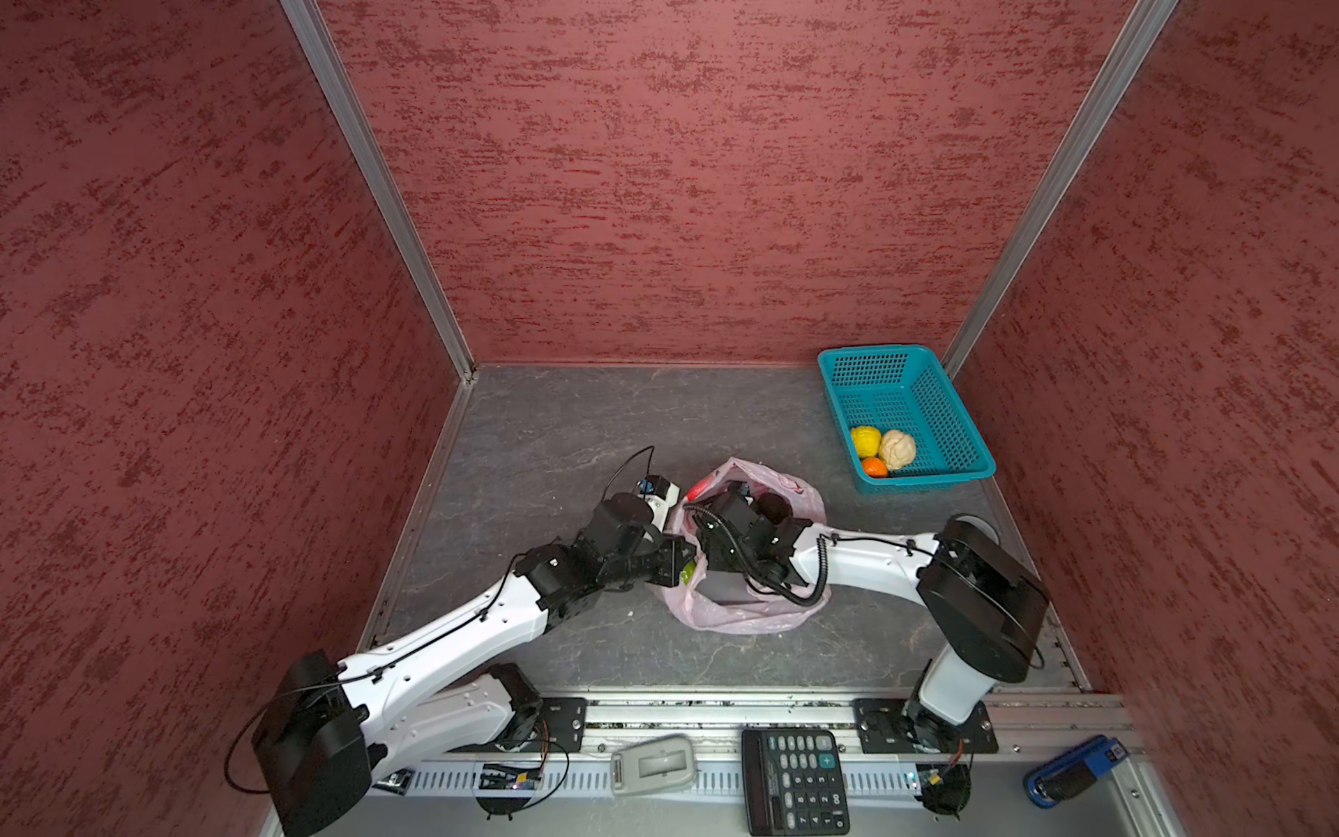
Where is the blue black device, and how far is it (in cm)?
(1079, 766), 69.4 cm
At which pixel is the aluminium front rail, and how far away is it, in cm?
(626, 718), 76.8 cm
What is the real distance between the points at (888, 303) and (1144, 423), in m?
0.513
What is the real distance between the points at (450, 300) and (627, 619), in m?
0.790
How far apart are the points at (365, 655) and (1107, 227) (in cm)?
115.6
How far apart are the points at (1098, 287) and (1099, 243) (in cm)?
7.1
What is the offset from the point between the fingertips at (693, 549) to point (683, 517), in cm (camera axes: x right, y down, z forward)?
-1.5, -5.8, -4.3
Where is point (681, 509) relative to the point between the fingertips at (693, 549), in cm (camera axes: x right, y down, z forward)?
-1.8, -7.1, -5.1
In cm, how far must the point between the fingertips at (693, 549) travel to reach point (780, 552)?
17.7
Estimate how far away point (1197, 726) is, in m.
0.667
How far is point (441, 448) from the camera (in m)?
1.143
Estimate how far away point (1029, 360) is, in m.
1.003
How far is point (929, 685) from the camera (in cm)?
63.1
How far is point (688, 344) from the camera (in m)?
1.217
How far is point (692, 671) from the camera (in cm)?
80.6
